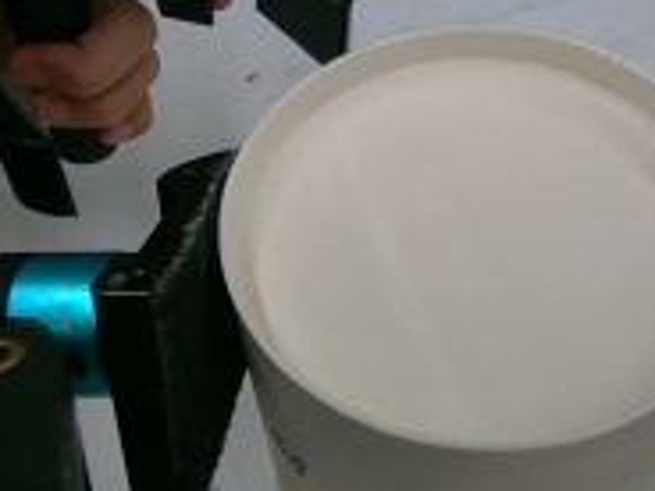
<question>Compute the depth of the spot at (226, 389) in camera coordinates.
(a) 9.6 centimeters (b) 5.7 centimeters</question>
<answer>a</answer>
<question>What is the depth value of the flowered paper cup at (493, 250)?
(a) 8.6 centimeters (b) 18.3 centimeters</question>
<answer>a</answer>
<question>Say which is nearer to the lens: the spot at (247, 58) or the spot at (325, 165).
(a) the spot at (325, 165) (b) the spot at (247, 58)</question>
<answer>a</answer>
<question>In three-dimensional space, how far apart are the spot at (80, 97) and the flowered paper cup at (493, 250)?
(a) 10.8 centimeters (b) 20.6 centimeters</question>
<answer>b</answer>
